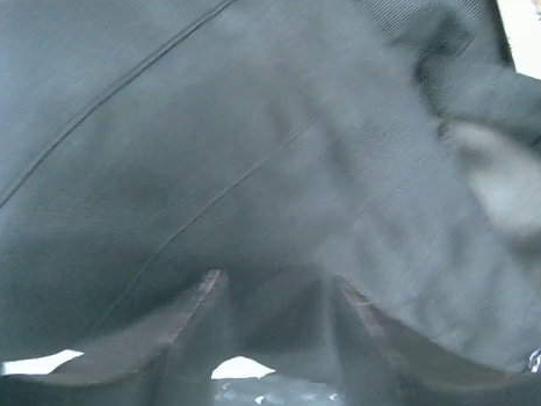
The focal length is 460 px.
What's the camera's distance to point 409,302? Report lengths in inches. 6.2 in
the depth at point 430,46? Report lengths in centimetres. 17.9 cm
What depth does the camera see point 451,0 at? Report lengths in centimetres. 17.2 cm
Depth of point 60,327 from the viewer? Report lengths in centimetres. 12.1 cm
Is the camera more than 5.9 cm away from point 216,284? yes
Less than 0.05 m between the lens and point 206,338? no
